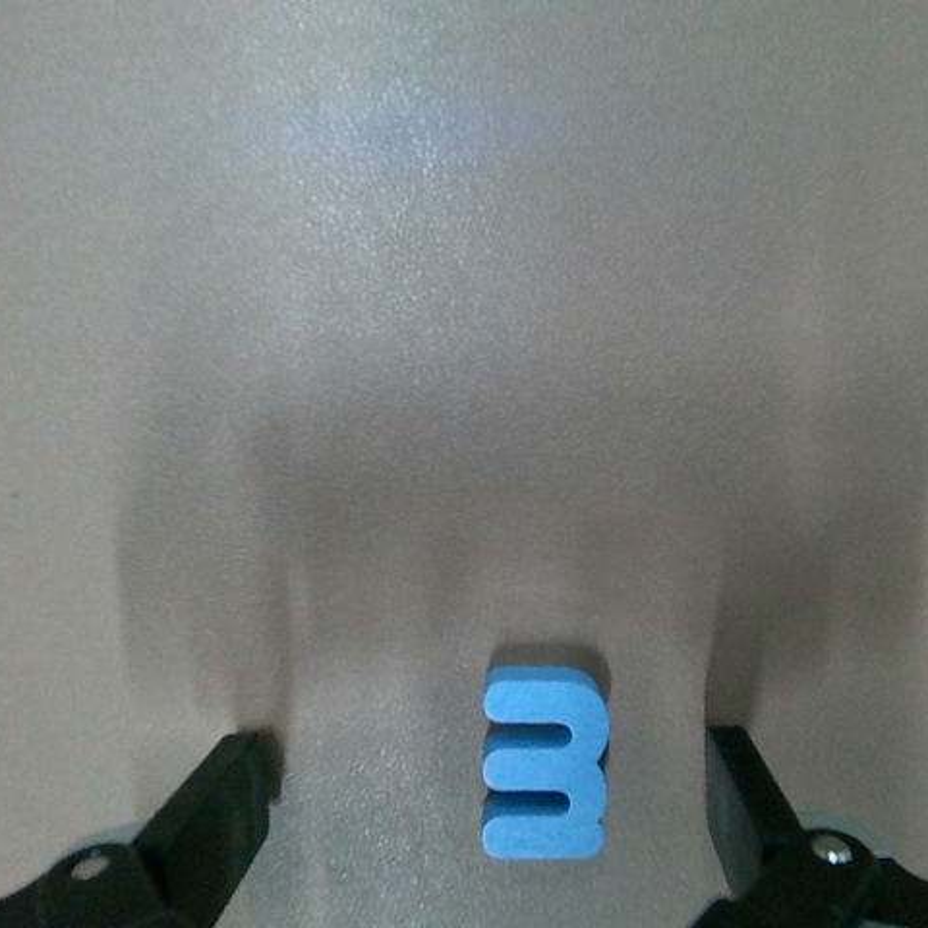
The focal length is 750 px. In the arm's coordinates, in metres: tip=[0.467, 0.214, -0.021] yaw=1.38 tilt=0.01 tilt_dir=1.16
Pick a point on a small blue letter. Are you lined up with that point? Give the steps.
Small blue letter: at (540, 762)
Spot straight below the gripper: (488, 739)
Gap right in the image ≈ 0.011 m
Gap up in the image ≈ 0.004 m
Image right, in the arm's axes = (cos(yaw), sin(yaw)) = (cos(1.38), sin(1.38)) = (0.190, 0.982)
Image up, in the arm's axes = (-sin(yaw), cos(yaw)) = (-0.982, 0.190)
Move = gap right × image right + gap up × image up = 0.011 × (0.190, 0.982) + 0.004 × (-0.982, 0.190) = (-0.002, 0.012) m
Goal = tip + move = (0.467, 0.214) + (-0.002, 0.012) = (0.465, 0.226) m
Distance to move = √((-0.002)² + 0.012²) = 0.012 m
Lined up (within 0.02 m)? 0.012 < 0.02, so yes
